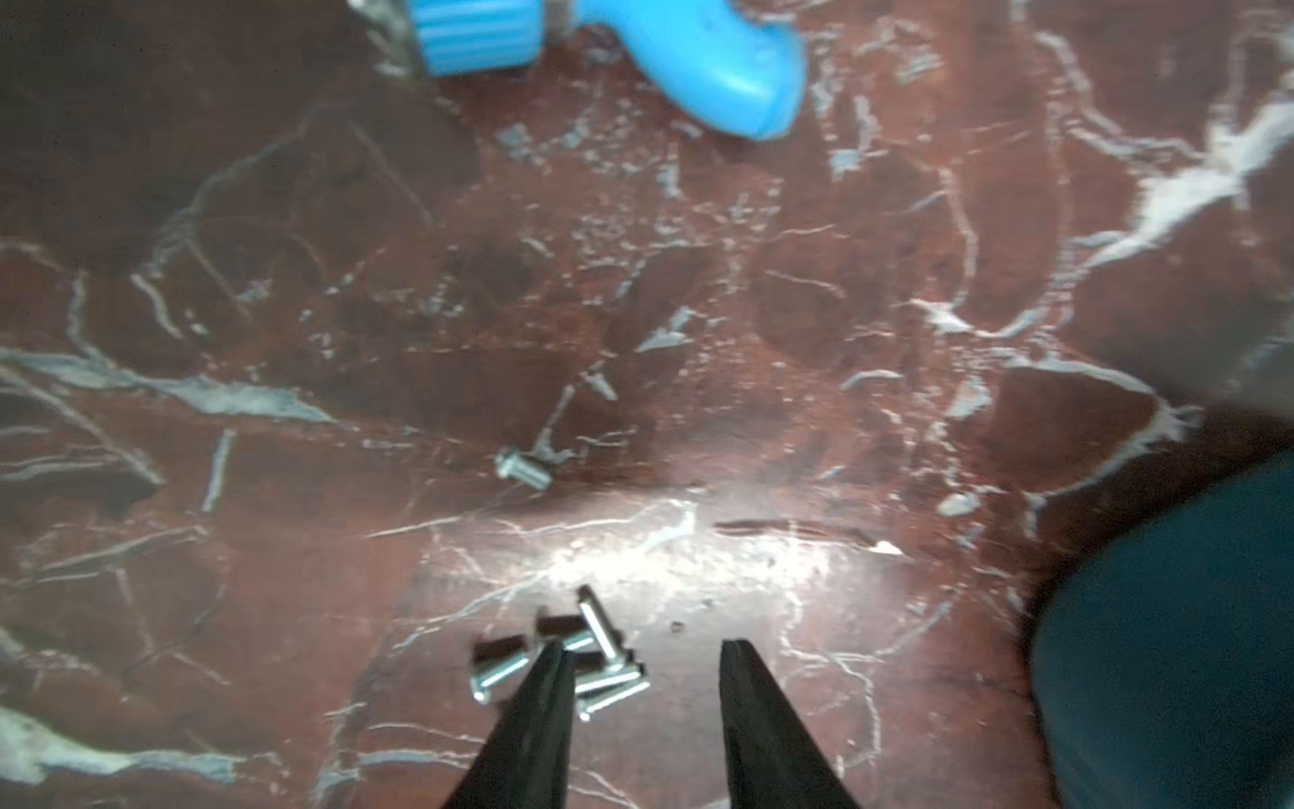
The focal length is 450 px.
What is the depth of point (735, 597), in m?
0.140
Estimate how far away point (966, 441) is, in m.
0.138
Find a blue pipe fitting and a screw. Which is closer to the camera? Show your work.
Blue pipe fitting: at (730, 69), depth ≈ 9.0 cm
Screw: at (514, 467), depth ≈ 12.2 cm
Comparison: 9.0 < 12.2
Closer: blue pipe fitting
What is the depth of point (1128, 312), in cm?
13.6
